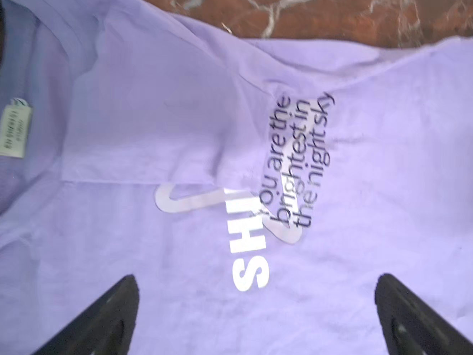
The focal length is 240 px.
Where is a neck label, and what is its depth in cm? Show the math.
Position in the image: (13, 132)
Opposite edges: (8, 156), (19, 98)
Size in pixels = sqrt((19 - 8)^2 + (156 - 98)^2) = 59 px
True size: about 4.6 cm
Distance from the camera = focal length * true size / size in pixels = 240 * 4.6 / 59 = 18.7 cm
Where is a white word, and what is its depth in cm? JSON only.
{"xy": [239, 244], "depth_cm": 22.1}
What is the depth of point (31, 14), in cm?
21.1
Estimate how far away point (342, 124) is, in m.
0.248
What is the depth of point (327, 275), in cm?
23.1
